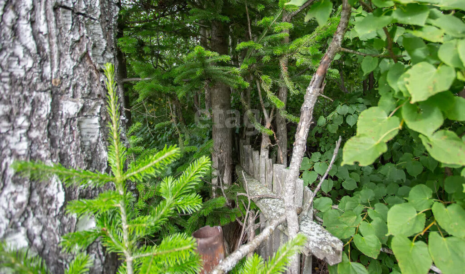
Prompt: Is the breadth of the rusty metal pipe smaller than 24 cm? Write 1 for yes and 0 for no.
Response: 1

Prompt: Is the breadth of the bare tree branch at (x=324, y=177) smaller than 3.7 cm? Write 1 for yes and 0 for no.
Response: 1

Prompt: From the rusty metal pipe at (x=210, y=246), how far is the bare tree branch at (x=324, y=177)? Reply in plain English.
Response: The segment joining the rusty metal pipe at (x=210, y=246) and the bare tree branch at (x=324, y=177) has a length of 64 cm.

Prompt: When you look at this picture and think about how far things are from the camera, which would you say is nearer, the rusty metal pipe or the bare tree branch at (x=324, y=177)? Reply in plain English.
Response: In the depth comparison of the rusty metal pipe and the bare tree branch at (x=324, y=177), the closer one is the rusty metal pipe.

